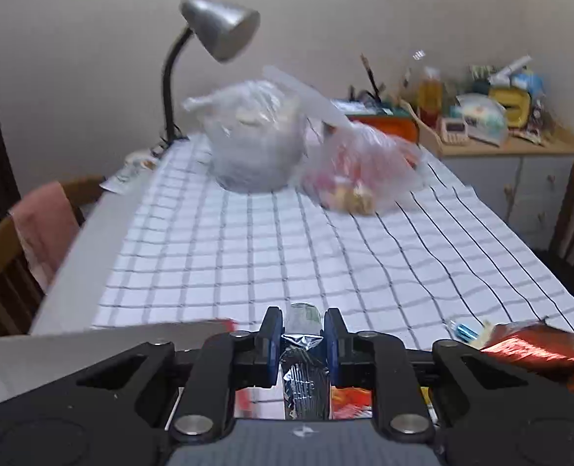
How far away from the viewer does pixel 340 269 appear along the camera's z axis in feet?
1.725

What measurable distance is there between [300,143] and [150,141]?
1.804ft

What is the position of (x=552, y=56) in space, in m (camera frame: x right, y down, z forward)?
(0.913, -0.611, 0.919)

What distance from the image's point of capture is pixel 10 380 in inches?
11.55

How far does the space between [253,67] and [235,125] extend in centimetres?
38.0

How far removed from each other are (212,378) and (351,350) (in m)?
0.041

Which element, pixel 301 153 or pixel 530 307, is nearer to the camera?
pixel 530 307

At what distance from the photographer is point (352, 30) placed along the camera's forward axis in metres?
0.943

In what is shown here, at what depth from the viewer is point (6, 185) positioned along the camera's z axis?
2.106m

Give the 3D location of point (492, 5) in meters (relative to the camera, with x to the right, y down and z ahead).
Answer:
(0.684, -0.766, 0.921)

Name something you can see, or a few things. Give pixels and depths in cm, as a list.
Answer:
- grey desk lamp (217, 28): 65.9 cm
- Oreo bag (538, 353): 14.2 cm
- checked tablecloth (307, 254): 55.8 cm

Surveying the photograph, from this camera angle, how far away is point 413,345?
0.402 m

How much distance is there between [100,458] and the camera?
48mm

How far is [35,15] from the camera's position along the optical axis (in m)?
0.757

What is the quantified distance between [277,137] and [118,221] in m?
0.347

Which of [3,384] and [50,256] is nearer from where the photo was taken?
[3,384]

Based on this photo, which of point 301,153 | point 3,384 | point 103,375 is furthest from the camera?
point 301,153

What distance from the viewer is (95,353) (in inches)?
11.84
